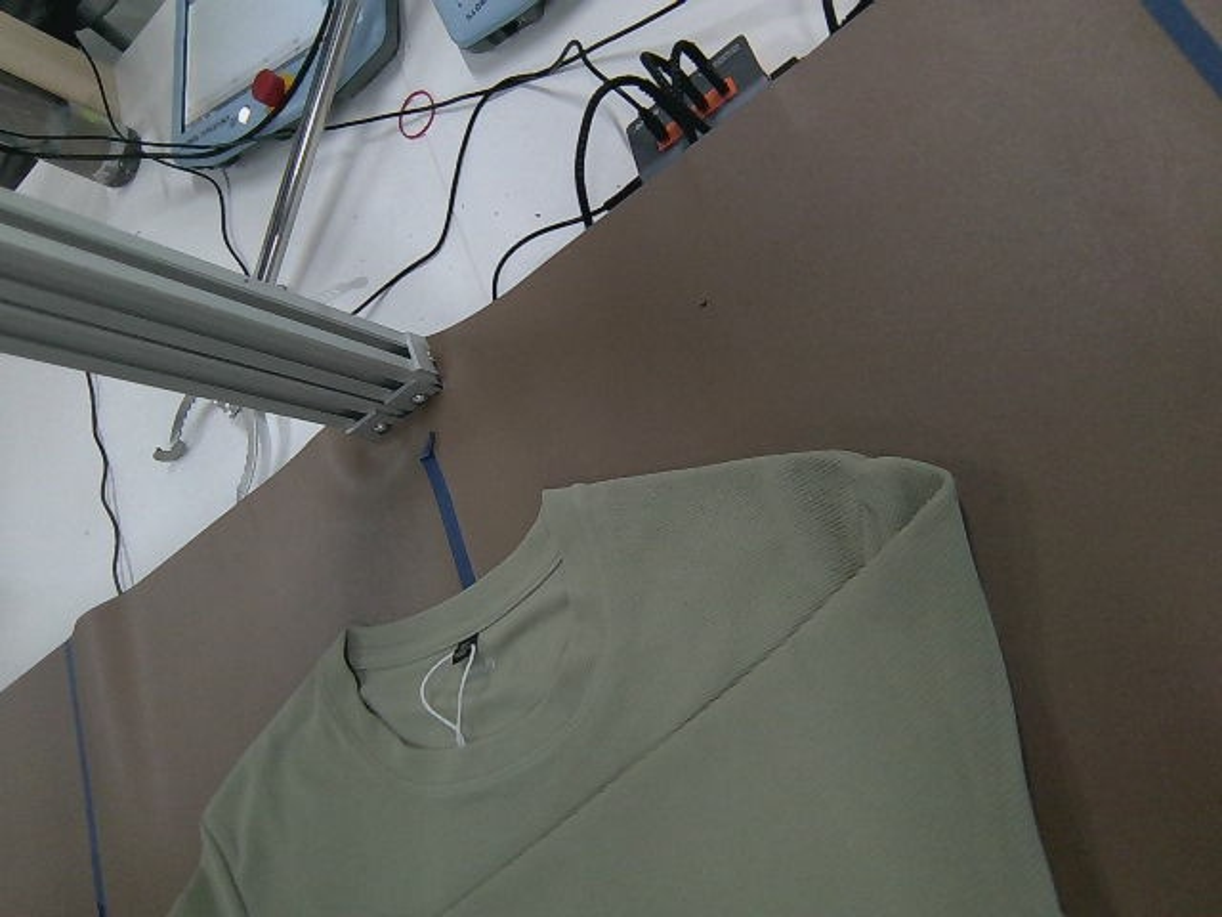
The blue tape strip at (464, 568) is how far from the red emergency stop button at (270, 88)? They're about 52.4 cm apart.
